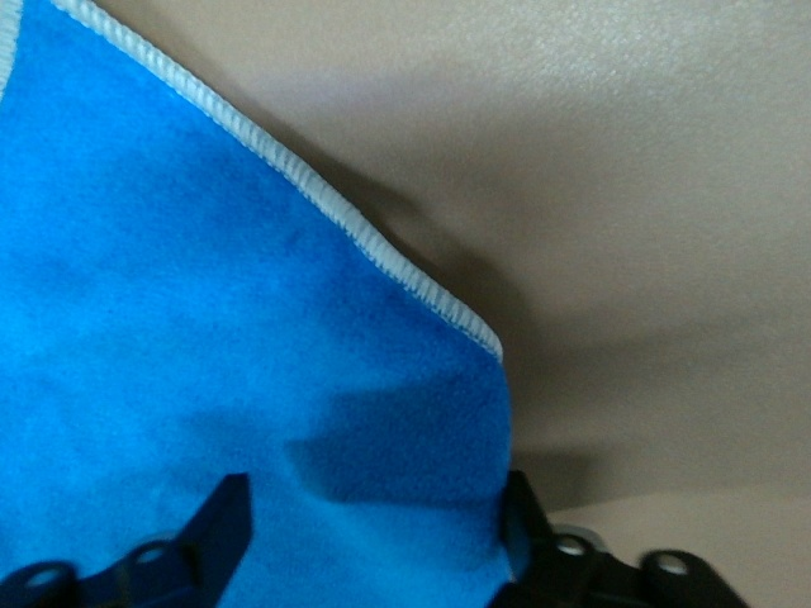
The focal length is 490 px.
**Is it a move to the right to line the TCP up with the blue cloth at <200, 329>?**
no

**Up or down in my own frame, to aim at the blue cloth at <200, 329>?**
up

